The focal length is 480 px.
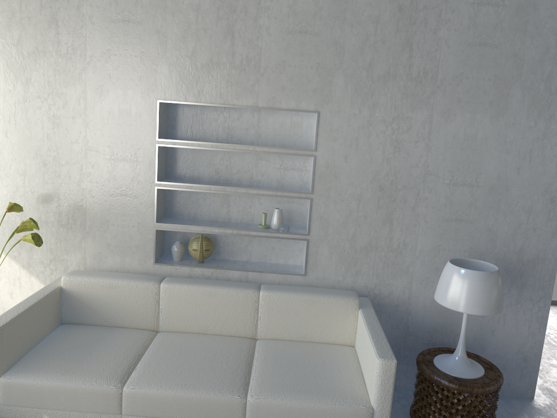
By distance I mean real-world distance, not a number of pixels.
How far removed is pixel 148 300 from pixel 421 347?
5.53ft

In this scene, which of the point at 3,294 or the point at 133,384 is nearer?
the point at 133,384

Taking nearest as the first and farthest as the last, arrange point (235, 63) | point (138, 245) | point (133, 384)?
point (133, 384) < point (235, 63) < point (138, 245)

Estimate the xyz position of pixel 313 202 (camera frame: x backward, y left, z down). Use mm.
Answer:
(-2861, -208, -37)

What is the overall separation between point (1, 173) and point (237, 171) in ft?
4.62

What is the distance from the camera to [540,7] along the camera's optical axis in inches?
104

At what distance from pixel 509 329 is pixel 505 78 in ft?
4.91

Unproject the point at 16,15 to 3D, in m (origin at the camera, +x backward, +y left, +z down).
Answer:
(-2.73, 1.48, -1.09)

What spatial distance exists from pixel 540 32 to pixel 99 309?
9.57 feet

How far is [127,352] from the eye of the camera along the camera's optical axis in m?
2.47

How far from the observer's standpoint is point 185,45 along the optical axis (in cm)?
273

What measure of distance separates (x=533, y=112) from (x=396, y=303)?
1355 millimetres

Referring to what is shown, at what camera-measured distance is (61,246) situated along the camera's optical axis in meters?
2.95

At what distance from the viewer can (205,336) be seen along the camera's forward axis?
2734 millimetres

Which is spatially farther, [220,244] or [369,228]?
[220,244]

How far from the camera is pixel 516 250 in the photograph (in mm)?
2877

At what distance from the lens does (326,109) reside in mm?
2767

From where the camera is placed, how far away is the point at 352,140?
9.16ft

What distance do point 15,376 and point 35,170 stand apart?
48.2 inches

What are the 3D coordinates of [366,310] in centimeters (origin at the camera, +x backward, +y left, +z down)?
(-271, -49, 57)

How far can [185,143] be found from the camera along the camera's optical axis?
2.82 metres

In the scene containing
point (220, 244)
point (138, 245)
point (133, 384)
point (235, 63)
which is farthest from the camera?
point (220, 244)

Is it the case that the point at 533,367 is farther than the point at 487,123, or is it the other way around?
the point at 533,367
